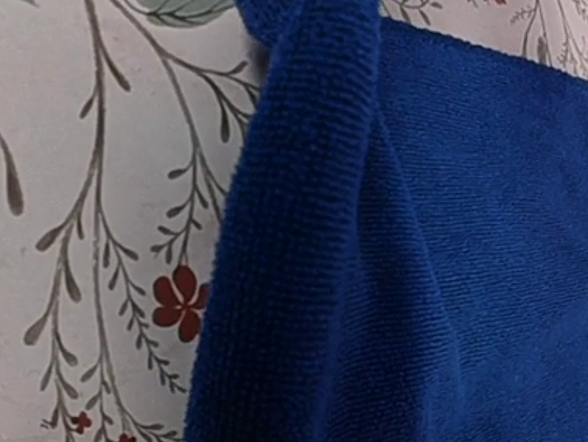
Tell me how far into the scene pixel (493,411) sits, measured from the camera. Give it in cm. 14.0 centimetres
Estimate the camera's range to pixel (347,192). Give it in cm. 6.7 centimetres
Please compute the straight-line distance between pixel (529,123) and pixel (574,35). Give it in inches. 3.4 inches
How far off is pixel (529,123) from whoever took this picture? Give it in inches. 6.4 inches
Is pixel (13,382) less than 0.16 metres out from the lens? yes
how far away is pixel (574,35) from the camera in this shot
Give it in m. 0.209 metres
